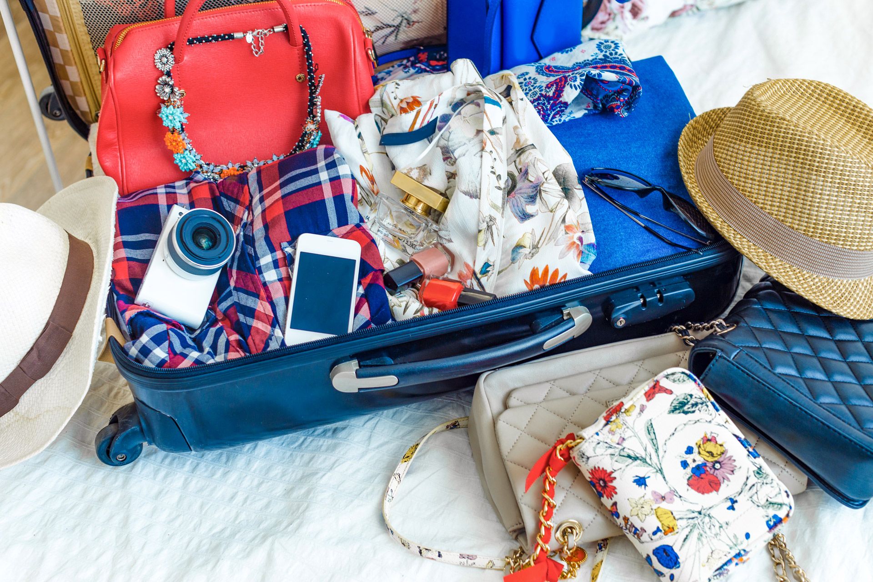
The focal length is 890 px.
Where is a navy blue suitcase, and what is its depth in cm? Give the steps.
Position in the image: (462, 333)
Opposite edges: (108, 463), (724, 241)
Size in the image = √((724 − 108)² + (463 − 241)²) = 655 px
Physical size ≈ 56.0 cm
Depth = focal length × physical size / size in the image = 890 × 56.0 / 655 = 76.1 cm
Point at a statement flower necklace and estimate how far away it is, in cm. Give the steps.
Position in the image: (181, 117)
Opposite edges: (162, 120), (322, 82)
Size in the image = √((322 − 162)² + (120 − 82)²) = 164 px
Physical size ≈ 16.0 cm
Depth = focal length × physical size / size in the image = 890 × 16.0 / 164 = 86.8 cm
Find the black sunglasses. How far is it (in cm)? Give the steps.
Position in the image: (665, 201)
Opposite edges: (590, 171), (716, 237)
Size in the image = √((716 − 590)² + (237 − 171)²) = 142 px
Physical size ≈ 13.2 cm
Depth = focal length × physical size / size in the image = 890 × 13.2 / 142 = 82.7 cm
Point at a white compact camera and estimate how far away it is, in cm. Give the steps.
Position in the image: (187, 264)
Opposite edges: (166, 316), (208, 209)
Size in the image = √((208 − 166)² + (316 − 209)²) = 115 px
Physical size ≈ 10.2 cm
Depth = focal length × physical size / size in the image = 890 × 10.2 / 115 = 78.9 cm
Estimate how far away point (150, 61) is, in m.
0.84
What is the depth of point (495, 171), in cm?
81.9
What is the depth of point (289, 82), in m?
0.88
